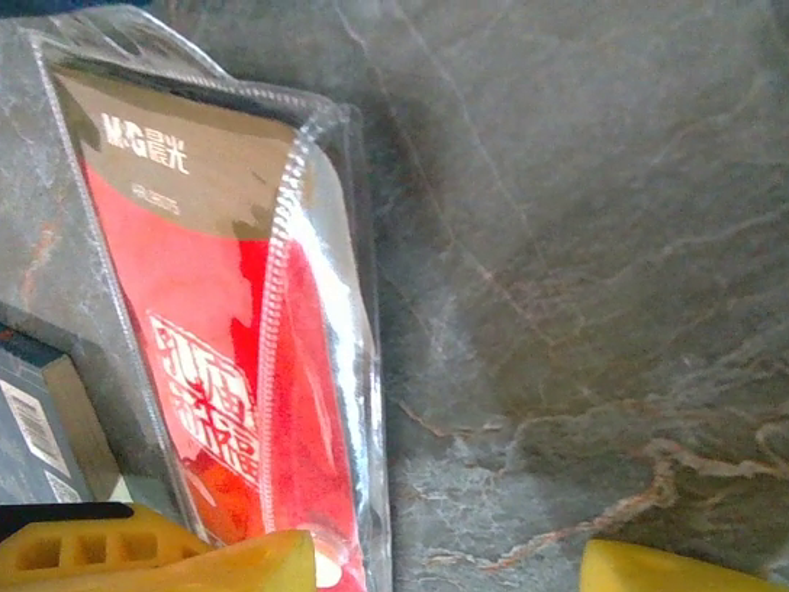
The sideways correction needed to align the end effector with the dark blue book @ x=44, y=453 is 14.8 centimetres to the left.
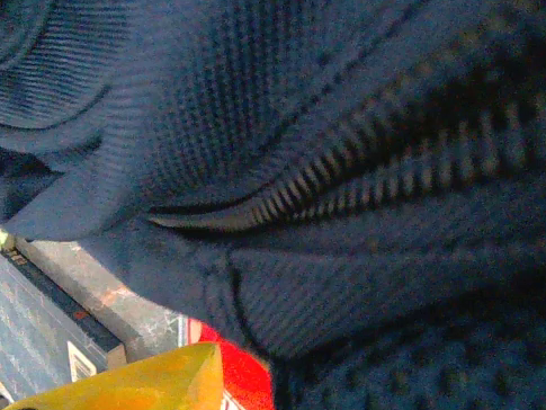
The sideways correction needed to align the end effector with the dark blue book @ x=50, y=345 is 15.0 centimetres to the left.
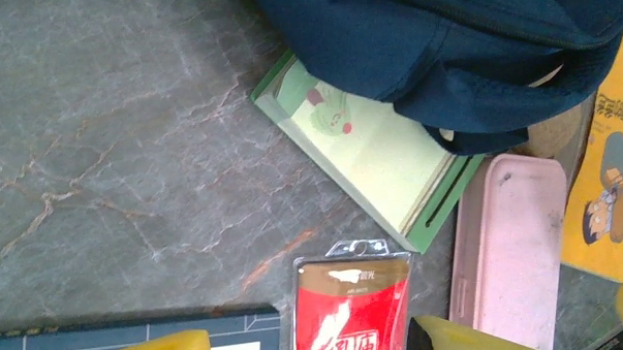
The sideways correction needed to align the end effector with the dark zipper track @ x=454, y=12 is 5.7 centimetres to the right.
